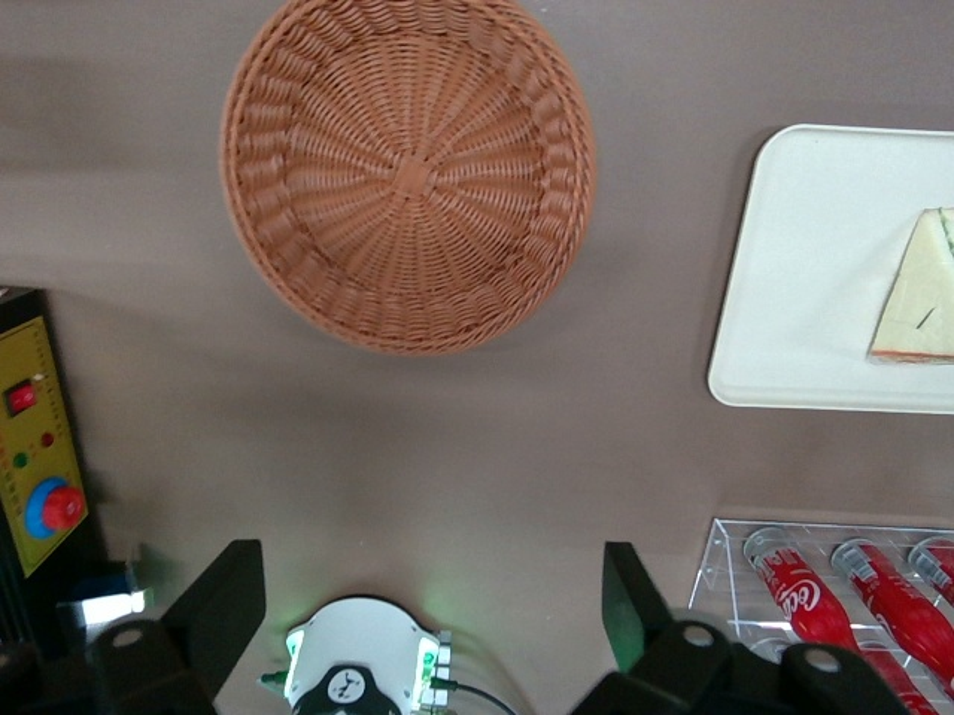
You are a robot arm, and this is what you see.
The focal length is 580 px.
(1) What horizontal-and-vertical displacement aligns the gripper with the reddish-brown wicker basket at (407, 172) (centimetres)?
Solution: About 5 centimeters left and 16 centimeters up.
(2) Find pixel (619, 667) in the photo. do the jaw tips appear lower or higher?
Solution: In the photo, the jaw tips appear higher than pixel (619, 667).
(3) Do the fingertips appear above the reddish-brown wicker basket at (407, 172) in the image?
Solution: No.
